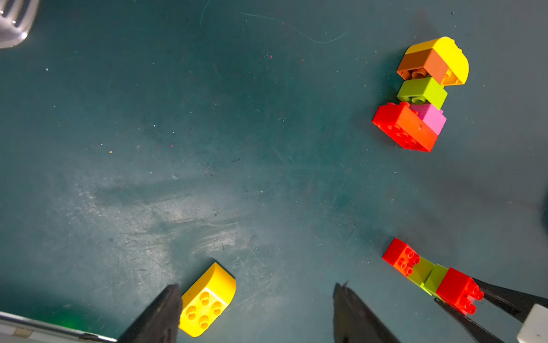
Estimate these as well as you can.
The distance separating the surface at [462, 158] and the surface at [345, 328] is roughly 341 millimetres.
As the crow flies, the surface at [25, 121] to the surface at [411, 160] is 370 millimetres.
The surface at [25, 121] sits 146 millimetres from the camera.
